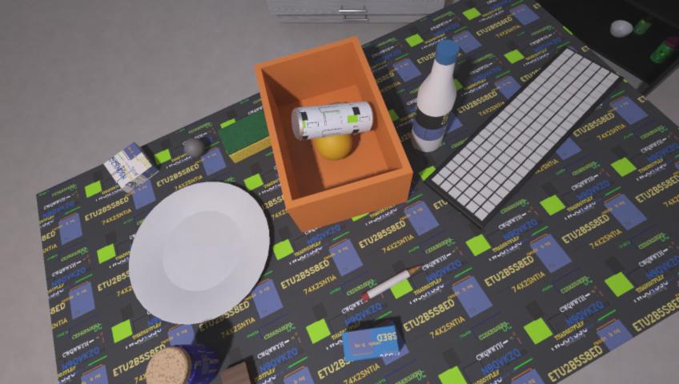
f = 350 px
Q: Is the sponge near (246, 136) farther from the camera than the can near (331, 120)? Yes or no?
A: Yes
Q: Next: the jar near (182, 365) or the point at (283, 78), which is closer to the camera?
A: The jar near (182, 365)
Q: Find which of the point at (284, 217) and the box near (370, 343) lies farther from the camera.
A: The point at (284, 217)
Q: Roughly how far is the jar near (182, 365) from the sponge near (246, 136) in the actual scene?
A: Approx. 406 millimeters
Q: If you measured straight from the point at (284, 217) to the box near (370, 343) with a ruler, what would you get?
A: Approx. 267 millimeters
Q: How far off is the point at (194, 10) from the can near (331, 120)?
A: Approx. 1945 millimeters
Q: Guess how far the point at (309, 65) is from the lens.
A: Approx. 665 millimeters
